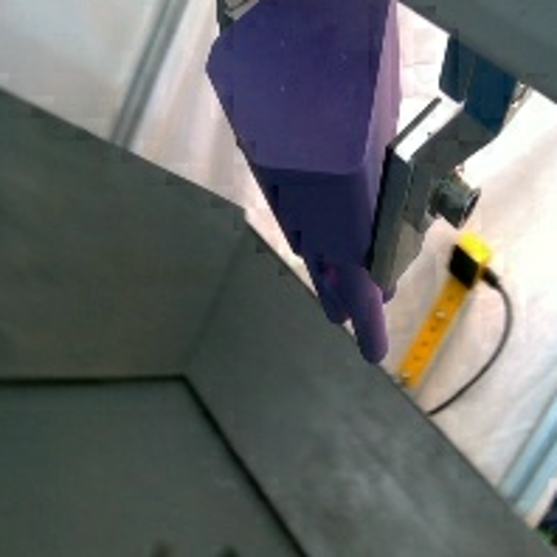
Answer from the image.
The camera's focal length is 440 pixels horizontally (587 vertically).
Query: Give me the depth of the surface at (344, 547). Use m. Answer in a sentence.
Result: From where the picture was taken, the surface at (344, 547) is about 0.473 metres away.
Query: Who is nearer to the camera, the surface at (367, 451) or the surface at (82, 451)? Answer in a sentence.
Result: Comparing the surface at (367, 451) and the surface at (82, 451), the smaller distance from the camera belongs to the surface at (82, 451).
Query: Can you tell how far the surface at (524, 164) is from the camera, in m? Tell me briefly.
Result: The surface at (524, 164) is at a depth of 0.602 metres.
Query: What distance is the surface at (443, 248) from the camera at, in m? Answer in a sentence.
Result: The z-distance from the camera to the surface at (443, 248) is 0.636 metres.
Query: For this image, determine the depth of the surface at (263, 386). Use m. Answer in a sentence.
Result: The estimated depth of the surface at (263, 386) from the camera is 0.574 metres.
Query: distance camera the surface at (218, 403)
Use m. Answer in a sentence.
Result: From where the picture was taken, the surface at (218, 403) is about 0.564 metres away.
